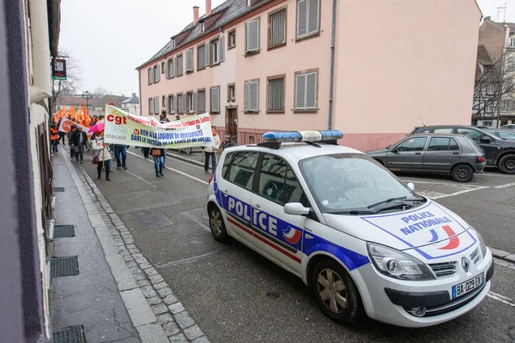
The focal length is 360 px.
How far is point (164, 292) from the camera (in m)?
4.457
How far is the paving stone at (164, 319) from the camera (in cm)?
387.3
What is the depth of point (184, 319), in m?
3.826
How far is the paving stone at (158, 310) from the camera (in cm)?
406.6
